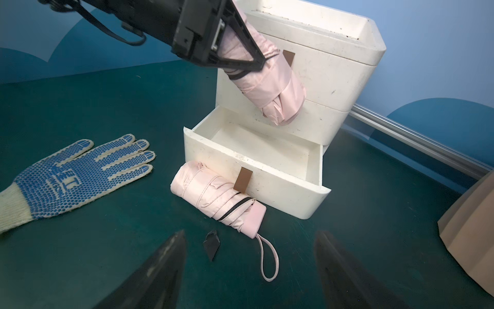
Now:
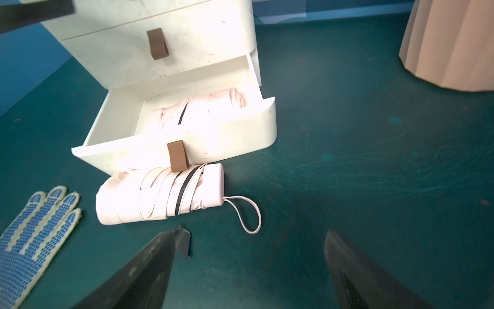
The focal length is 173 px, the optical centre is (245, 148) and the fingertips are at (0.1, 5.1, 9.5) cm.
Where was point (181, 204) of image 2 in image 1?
[228, 216]
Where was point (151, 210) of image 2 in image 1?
[207, 204]
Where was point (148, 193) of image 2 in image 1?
[213, 191]
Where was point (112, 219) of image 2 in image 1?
[179, 190]
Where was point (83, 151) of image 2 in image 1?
[188, 135]
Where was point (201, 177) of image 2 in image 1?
[250, 206]
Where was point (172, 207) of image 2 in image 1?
[221, 213]
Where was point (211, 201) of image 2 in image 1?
[248, 230]
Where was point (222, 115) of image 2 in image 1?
[291, 176]
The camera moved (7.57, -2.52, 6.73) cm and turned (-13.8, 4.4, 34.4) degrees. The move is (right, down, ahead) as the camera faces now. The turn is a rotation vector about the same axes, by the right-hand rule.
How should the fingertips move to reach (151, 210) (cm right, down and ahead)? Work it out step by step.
Same point in image 1: (207, 204)
Lens distortion: small
Corrected for the turn = (207, 204) rotated by (13.8, -4.4, -34.4) degrees = (221, 178)
Parallax in x = 221 - 151 = 70 px
Pixels from centre = 221 - 245 = -24 px
Depth = (focal length · move right - pixels from centre · move ahead) / parallax = (173 · 7.57 - (-24) · 6.73) / 70 = (1309.61 - (-161.52)) / 70 = 1471.13 / 70 = 21.0 cm
Right of the camera ≈ -11.5 cm
Down from the camera ≈ 7.0 cm
Offset = (right, down, depth) - fingertips = (-11.5, 7.0, 21.0) - (0.1, 5.1, 9.5) = (-11.6, 1.9, 11.5) cm
Between the fingers? no
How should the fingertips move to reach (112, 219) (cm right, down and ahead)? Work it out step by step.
Same point in image 1: (179, 190)
Lens distortion: small
Corrected for the turn = (179, 190) rotated by (13.8, -4.4, -34.4) degrees = (191, 183)
Parallax in x = 191 - 112 = 79 px
Pixels from centre = 191 - 245 = -54 px
Depth = (focal length · move right - pixels from centre · move ahead) / parallax = (173 · 7.57 - (-54) · 6.73) / 79 = (1309.61 - (-363.42)) / 79 = 1673.03 / 79 = 21.2 cm
Right of the camera ≈ -16.4 cm
Down from the camera ≈ 8.2 cm
Offset = (right, down, depth) - fingertips = (-16.4, 8.2, 21.2) - (0.1, 5.1, 9.5) = (-16.5, 3.1, 11.7) cm
Between the fingers? no
